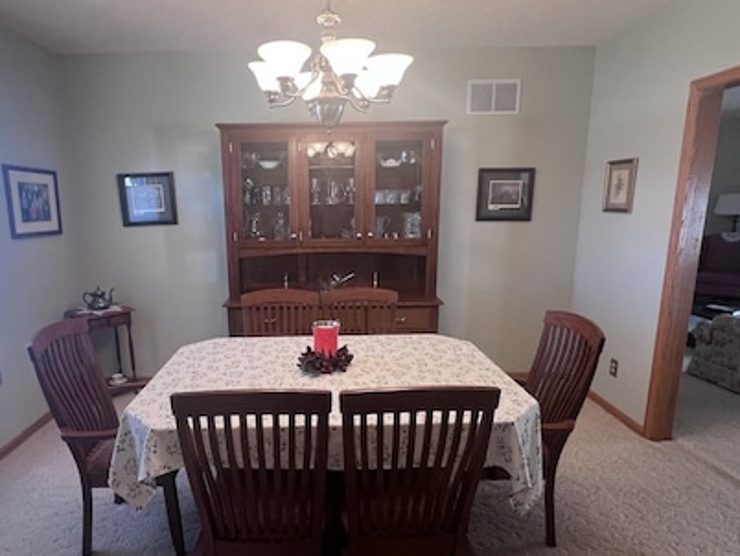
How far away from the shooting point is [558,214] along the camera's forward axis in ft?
12.4

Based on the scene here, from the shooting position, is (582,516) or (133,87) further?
(133,87)

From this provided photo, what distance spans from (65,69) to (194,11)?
1338 millimetres

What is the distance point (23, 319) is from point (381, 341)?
7.43 ft

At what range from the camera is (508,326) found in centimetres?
389

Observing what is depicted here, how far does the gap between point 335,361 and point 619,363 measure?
230 centimetres

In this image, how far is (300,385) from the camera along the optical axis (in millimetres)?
1723

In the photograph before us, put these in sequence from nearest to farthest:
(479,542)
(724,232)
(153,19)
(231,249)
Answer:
(479,542)
(153,19)
(231,249)
(724,232)

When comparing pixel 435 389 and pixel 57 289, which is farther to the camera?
pixel 57 289

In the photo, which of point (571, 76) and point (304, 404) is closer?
point (304, 404)

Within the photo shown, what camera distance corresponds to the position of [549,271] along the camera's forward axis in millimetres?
3856

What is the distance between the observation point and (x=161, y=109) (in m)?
3.31

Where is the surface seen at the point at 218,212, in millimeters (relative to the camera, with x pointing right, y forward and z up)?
(-1188, 3482, 492)

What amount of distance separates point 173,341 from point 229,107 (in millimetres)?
1860

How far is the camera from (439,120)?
11.4ft

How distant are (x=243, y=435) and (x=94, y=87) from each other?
3.19 metres

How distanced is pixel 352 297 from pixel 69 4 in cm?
220

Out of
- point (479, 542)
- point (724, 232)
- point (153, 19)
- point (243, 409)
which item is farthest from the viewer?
point (724, 232)

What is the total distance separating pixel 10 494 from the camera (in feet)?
6.96

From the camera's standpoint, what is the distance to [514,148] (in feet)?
12.0

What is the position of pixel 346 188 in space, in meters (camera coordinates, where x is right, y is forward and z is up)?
(-0.19, 3.36, 0.63)

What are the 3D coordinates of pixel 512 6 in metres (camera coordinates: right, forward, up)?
(0.77, 2.80, 1.52)

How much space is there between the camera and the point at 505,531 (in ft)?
6.85
